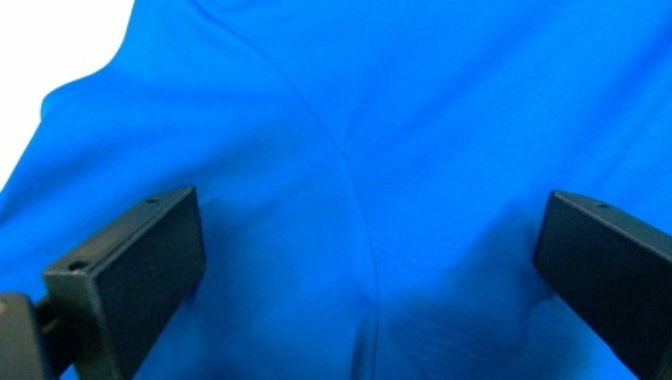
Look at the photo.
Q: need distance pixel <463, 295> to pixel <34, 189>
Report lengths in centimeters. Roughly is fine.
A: 15 cm
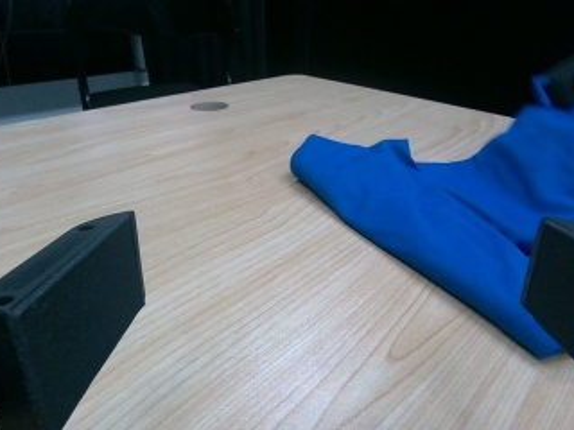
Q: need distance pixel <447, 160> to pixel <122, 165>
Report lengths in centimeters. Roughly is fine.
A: 29 cm
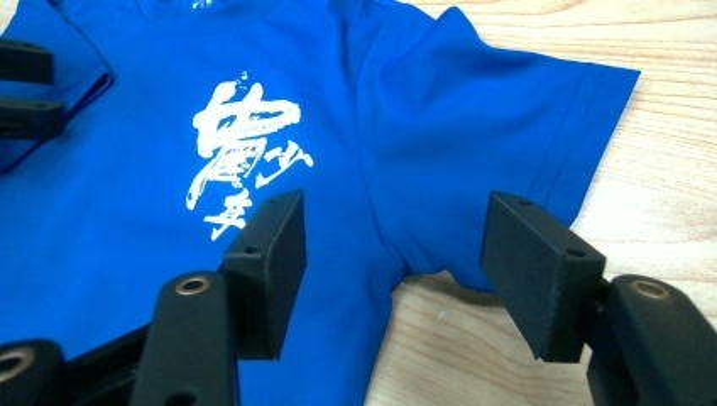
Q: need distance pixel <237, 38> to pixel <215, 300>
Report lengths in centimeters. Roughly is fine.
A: 20 cm
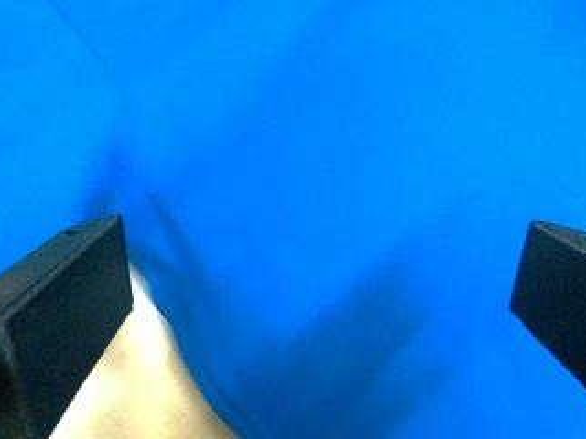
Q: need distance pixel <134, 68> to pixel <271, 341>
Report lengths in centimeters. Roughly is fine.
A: 11 cm
